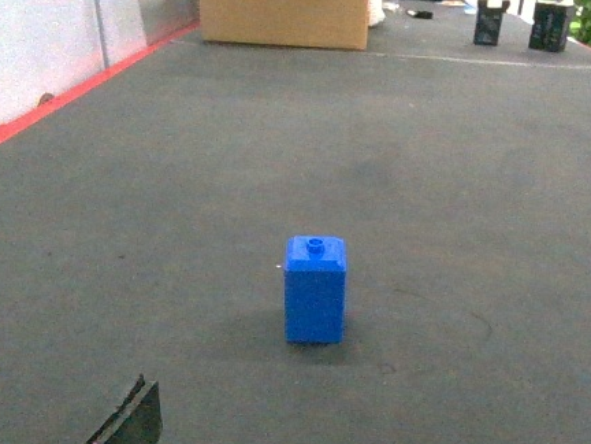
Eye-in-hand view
Find which of the spot at pixel x=67, y=93 and the spot at pixel x=391, y=410 lies farther from the camera.
A) the spot at pixel x=391, y=410
B) the spot at pixel x=67, y=93
B
How far off is the spot at pixel x=67, y=93 from the spot at pixel x=391, y=410?
A) 151.1 centimeters
B) 92.5 centimeters
B
Taking depth into account, what's the distance between the spot at pixel x=432, y=137 and the spot at pixel x=194, y=229?
A) 45.5 centimeters
B) 68.8 centimeters
A
How far does the spot at pixel x=249, y=366 lie from the point of view of this shot?
A) 9.6 centimeters
B) 19.6 centimeters
C) 40.3 centimeters
D) 82.9 centimeters
C
